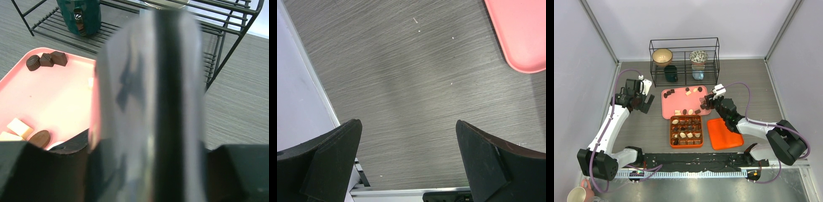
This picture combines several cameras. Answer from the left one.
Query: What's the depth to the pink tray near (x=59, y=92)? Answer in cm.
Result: 31.4
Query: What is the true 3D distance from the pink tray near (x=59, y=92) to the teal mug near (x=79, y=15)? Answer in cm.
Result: 15.3
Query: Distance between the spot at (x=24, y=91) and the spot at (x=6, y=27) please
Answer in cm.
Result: 22.7
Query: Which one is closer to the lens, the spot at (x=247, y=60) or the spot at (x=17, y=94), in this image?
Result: spot at (x=17, y=94)
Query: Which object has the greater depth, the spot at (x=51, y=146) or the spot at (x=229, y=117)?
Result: spot at (x=229, y=117)
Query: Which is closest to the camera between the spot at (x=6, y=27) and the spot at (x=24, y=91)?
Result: spot at (x=24, y=91)
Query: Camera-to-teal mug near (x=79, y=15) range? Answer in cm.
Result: 31.0
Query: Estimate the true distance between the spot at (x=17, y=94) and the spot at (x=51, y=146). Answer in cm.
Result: 14.6
